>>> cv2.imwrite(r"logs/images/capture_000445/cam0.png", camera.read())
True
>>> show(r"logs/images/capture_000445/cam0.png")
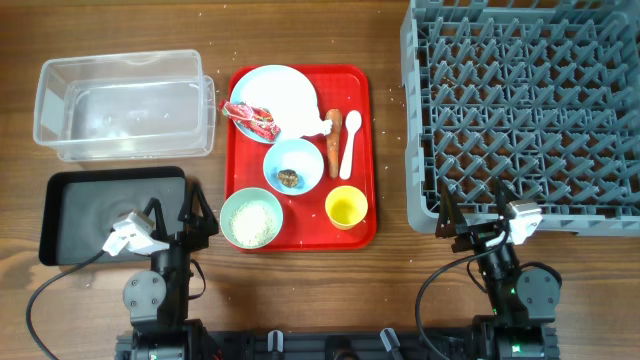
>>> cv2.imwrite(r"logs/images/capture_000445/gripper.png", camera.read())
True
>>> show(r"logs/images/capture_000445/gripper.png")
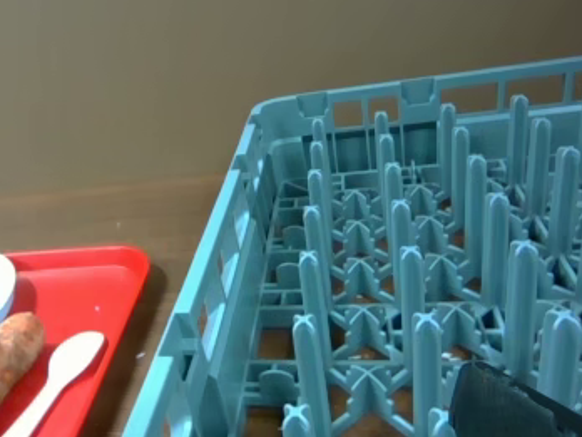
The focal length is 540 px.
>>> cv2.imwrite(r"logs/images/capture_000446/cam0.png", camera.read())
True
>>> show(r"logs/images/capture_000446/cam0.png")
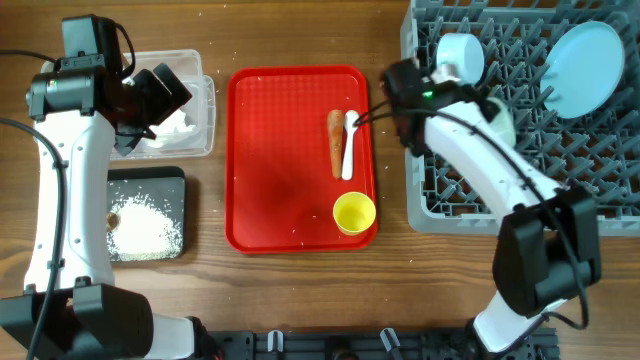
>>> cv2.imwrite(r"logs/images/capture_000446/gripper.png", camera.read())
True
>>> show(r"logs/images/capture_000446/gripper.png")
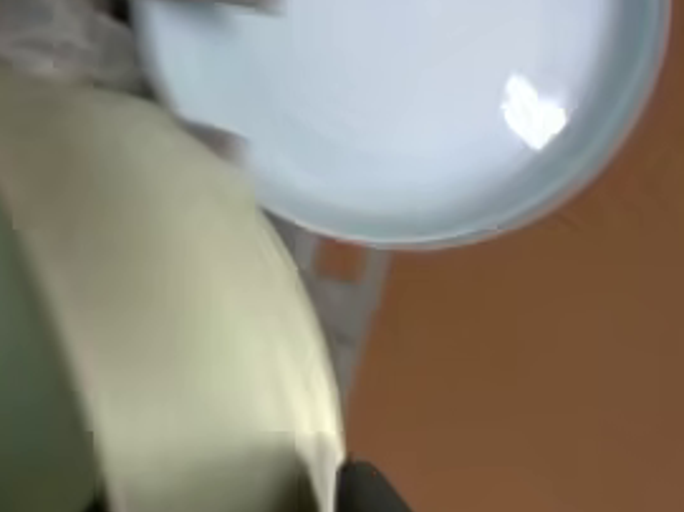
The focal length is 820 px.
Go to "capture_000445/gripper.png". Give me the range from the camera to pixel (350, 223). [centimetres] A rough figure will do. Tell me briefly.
Estimated at 45 centimetres.
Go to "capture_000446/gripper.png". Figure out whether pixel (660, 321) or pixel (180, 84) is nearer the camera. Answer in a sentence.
That would be pixel (180, 84).
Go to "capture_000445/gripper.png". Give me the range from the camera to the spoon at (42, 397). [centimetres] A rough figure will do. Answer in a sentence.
The spoon at (42, 397) sits about 34 centimetres away.
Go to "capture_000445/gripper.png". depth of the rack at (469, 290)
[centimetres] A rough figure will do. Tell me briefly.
Roughly 38 centimetres from the viewpoint.
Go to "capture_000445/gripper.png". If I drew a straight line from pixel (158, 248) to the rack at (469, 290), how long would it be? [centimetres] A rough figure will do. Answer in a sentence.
It's about 27 centimetres.
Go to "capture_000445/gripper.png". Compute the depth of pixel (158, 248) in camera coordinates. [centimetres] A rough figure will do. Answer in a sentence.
It's about 51 centimetres away.
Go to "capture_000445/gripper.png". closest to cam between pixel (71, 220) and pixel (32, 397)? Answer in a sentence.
I'd say pixel (32, 397).
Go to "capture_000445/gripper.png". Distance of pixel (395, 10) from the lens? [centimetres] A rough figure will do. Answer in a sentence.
Pixel (395, 10) sits about 55 centimetres away.
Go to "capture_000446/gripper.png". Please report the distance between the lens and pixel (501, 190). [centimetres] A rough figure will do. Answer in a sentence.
The camera is 31 centimetres from pixel (501, 190).
